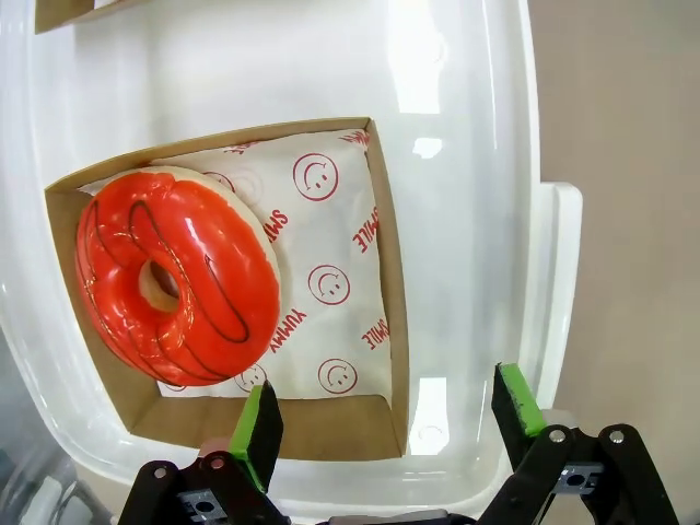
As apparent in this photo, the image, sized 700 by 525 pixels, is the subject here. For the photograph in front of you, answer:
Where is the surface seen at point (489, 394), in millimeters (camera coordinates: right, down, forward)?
(65, 59, 171)

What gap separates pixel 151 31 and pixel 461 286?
171 millimetres

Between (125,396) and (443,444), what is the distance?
0.533 feet

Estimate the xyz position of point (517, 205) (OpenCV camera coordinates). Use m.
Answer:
(0.061, -0.023, 0.133)

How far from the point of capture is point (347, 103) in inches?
5.40

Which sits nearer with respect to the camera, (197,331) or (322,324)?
(197,331)

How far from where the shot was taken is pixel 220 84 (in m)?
0.139

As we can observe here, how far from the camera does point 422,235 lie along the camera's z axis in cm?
15.1

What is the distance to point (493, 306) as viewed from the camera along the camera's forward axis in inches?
6.13

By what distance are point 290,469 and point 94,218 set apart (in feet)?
0.517

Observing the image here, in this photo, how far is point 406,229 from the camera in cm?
15.0

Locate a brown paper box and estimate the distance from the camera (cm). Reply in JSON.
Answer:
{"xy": [377, 275], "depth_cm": 15.7}

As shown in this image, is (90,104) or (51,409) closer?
(90,104)

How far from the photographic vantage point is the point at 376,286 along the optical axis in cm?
15.9

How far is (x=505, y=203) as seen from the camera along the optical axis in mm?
138

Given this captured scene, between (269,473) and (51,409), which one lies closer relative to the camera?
(269,473)

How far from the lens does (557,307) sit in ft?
0.435

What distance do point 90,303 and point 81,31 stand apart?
0.430 ft
